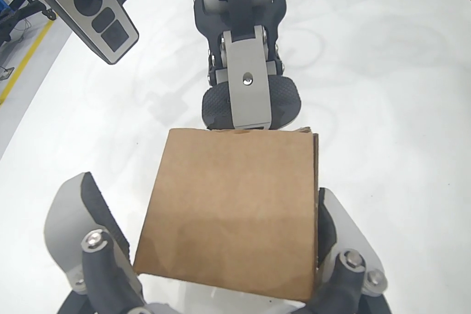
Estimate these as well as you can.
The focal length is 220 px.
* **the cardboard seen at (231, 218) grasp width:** 8 centimeters
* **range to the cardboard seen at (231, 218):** 10 centimeters
